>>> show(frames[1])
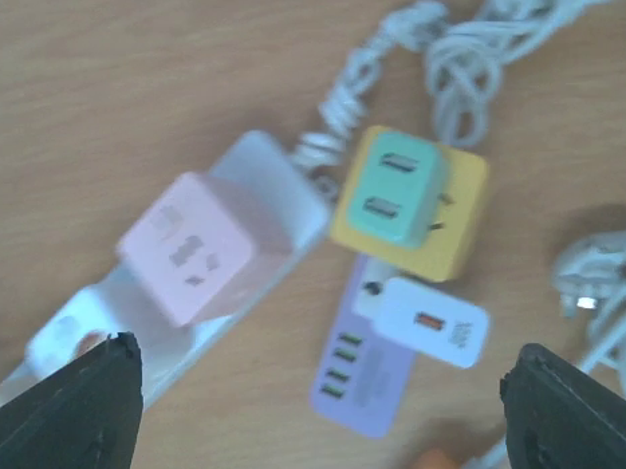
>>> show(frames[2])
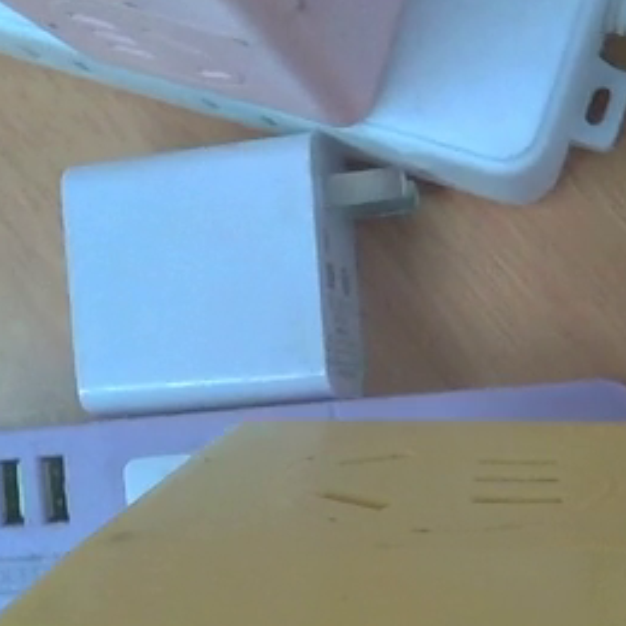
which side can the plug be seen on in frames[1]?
left

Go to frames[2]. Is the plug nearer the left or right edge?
left

